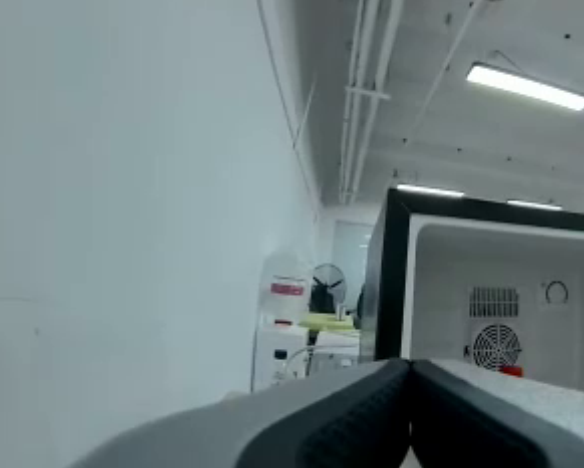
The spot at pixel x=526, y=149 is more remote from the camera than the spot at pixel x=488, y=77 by 1.99 m.
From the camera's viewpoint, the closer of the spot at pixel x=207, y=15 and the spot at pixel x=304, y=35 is the spot at pixel x=207, y=15.
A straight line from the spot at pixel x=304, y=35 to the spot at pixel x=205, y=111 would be 1.39 m long.
